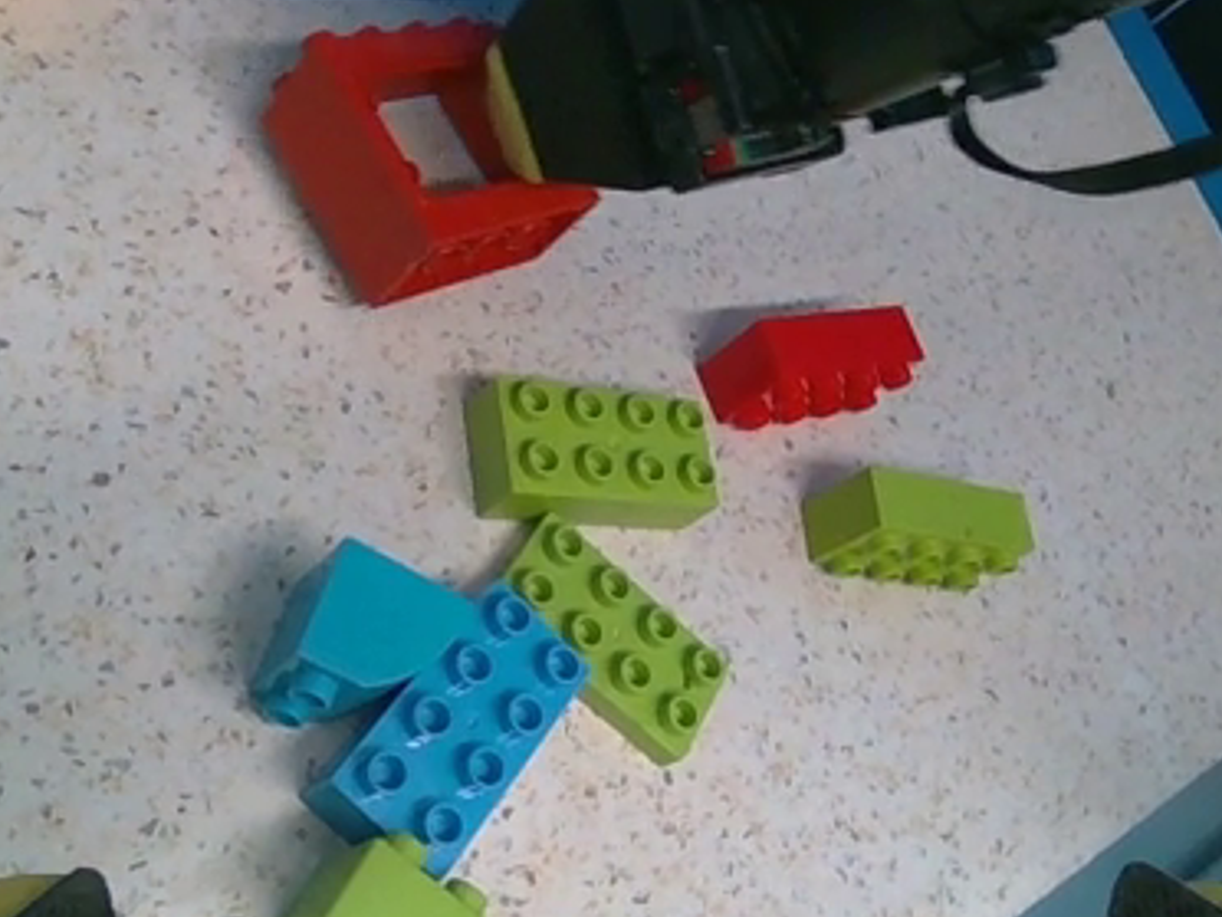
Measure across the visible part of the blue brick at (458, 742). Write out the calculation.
Real size ≈ 3.0 cm
Endpoints: (404, 693), (509, 788)
Apparent size = √((509 - 404)² + (788 - 693)²) = 142 px
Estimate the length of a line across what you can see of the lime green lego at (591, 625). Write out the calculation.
Real size ≈ 6.2 cm
Endpoints: (514, 559), (703, 722)
Apparent size = √((703 - 514)² + (722 - 559)²) = 250 px
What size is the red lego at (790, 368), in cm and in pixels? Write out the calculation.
Real size ≈ 6.8 cm
Endpoints: (704, 386), (917, 343)
Apparent size = √((917 - 704)² + (386 - 343)²) = 217 px
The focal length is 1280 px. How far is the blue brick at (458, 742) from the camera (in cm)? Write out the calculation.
Depth = focal length · real size / apparent size = 1280 · 3.0 / 142 = 27.0 cm
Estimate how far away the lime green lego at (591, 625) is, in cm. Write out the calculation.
Depth = focal length · real size / apparent size = 1280 · 6.2 / 250 = 31.7 cm
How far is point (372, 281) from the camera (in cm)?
31.6
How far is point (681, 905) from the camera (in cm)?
31.0
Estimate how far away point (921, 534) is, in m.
0.362
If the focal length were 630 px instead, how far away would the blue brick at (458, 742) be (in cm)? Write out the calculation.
Depth = focal length · real size / apparent size = 630 · 3.0 / 142 = 13.3 cm
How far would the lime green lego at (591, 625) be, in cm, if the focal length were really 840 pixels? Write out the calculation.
Depth = focal length · real size / apparent size = 840 · 6.2 / 250 = 20.8 cm
